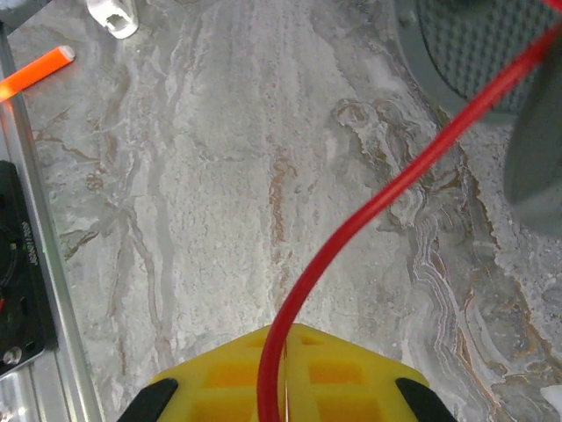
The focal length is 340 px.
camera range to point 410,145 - 23 cm
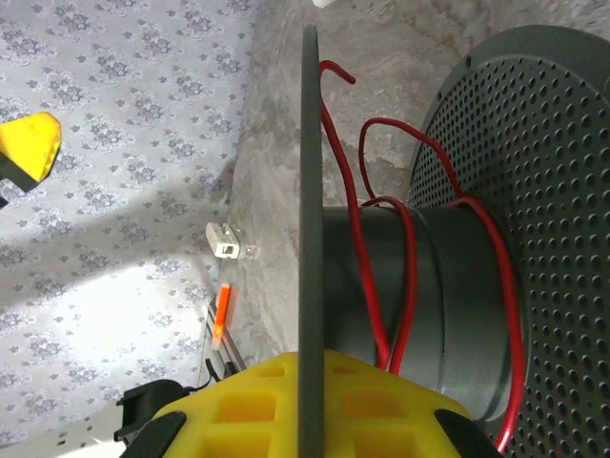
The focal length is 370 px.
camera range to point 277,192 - 48 cm
